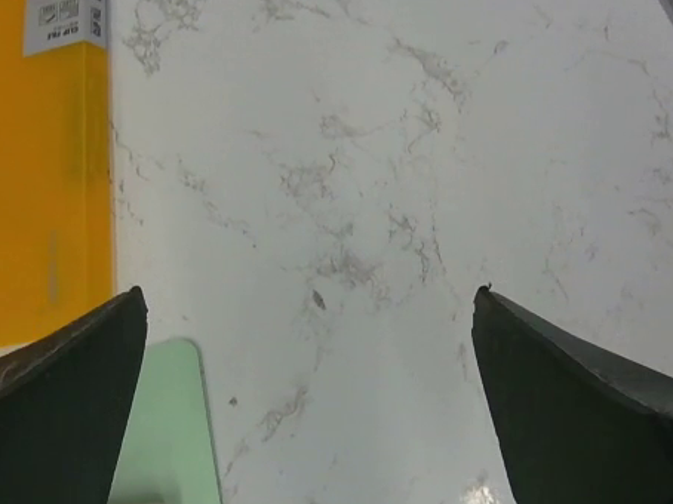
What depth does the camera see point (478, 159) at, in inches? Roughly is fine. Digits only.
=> 15
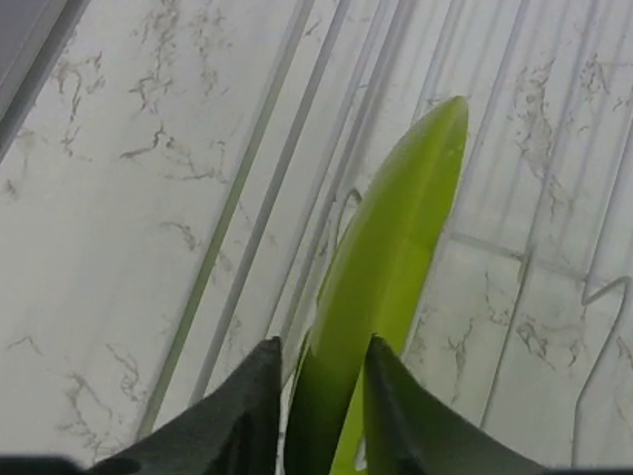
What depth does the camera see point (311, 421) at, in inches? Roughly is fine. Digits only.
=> 4
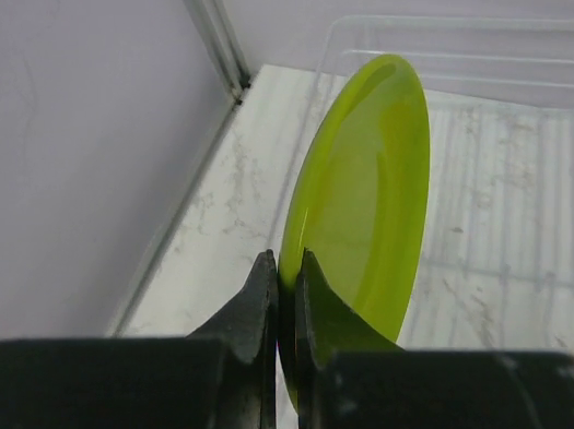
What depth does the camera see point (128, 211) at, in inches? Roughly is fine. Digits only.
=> 19
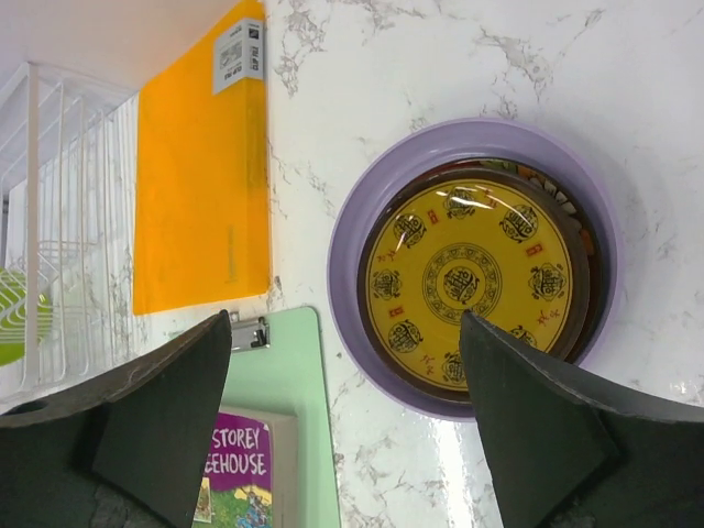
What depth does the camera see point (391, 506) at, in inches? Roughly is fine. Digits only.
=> 12
